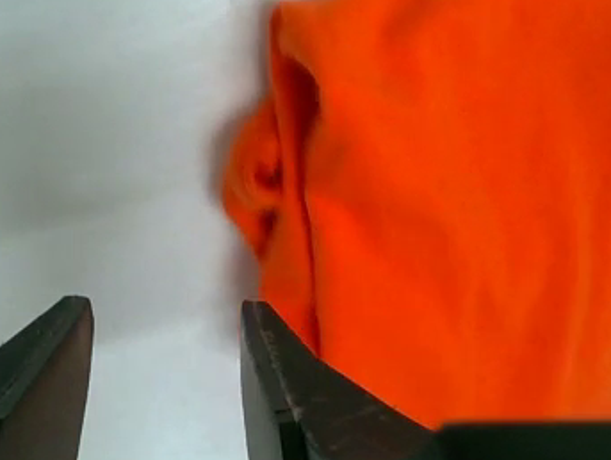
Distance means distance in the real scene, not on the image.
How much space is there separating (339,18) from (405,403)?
13.8 centimetres

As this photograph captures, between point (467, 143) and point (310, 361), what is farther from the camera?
point (467, 143)

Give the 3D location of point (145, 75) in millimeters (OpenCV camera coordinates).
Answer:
(-49, -47, 209)

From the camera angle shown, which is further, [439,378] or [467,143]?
[439,378]

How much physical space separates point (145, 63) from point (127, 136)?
2.5cm

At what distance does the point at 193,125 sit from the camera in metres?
0.224

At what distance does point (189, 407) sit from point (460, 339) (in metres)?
0.114

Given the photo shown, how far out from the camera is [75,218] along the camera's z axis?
0.744 ft

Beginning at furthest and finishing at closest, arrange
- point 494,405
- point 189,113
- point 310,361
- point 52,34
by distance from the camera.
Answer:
point 494,405 > point 189,113 > point 52,34 > point 310,361

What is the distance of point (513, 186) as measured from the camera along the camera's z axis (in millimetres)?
244

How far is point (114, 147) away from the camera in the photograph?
21.8cm

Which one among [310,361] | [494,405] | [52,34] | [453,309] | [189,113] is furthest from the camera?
[494,405]

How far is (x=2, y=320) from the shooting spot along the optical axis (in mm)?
238

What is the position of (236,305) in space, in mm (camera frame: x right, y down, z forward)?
(-27, 29, 270)

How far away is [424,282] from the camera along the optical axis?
239 mm

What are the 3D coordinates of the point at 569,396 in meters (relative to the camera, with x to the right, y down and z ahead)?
(0.105, 0.068, 0.304)

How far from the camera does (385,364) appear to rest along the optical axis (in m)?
0.249

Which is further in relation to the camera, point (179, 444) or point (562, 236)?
point (179, 444)

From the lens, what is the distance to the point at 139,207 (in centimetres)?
23.3

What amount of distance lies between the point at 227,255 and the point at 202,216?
0.020 meters

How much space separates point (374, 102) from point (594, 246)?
4.31 inches

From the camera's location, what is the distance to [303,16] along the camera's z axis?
20.1cm

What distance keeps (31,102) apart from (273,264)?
9.2cm
